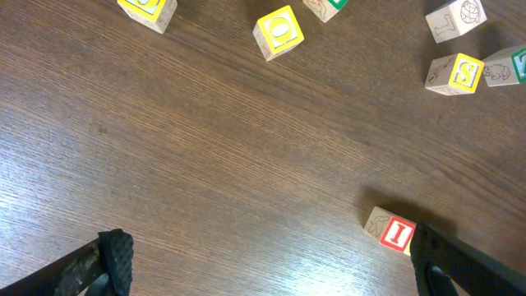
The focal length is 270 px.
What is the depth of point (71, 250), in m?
0.239
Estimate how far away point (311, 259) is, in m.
0.277
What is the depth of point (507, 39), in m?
0.290
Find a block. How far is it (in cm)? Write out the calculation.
Position in the image: (278, 34)
Edge pixels: (257, 43), (297, 24)
Apparent size = √((297 - 257)² + (43 - 24)²) = 44 px
True size ≈ 3.8 cm
Distance = focal length × true size / apparent size = 270 × 3.8 / 44 = 23.3 cm
